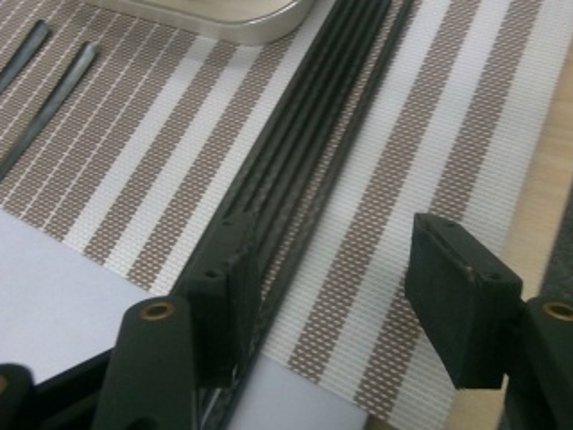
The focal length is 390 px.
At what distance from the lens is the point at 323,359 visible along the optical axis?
124 mm

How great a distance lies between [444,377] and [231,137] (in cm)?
11.6

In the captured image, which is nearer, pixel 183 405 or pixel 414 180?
pixel 183 405

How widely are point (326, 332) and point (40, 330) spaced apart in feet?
0.347

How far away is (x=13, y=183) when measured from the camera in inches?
6.81

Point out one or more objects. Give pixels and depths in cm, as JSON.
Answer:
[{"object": "black chopsticks", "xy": [314, 169], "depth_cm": 14.7}, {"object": "striped mat", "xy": [448, 153], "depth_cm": 14.1}]

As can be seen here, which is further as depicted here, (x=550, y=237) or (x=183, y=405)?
(x=550, y=237)

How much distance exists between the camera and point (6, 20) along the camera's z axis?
0.705ft

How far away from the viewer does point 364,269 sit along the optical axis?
0.132 metres

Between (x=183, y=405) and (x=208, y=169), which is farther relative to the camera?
(x=208, y=169)

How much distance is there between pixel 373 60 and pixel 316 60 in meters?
0.024

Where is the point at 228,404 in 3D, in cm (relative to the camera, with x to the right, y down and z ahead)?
(-1.8, 6.0, 12.4)

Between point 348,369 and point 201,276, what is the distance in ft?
0.234

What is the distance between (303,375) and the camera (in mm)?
123

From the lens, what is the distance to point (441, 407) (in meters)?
0.113

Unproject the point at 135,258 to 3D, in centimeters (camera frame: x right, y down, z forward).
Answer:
(-5.7, 1.7, 14.9)

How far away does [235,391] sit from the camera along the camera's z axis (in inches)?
4.93

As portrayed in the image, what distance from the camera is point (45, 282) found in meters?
0.152
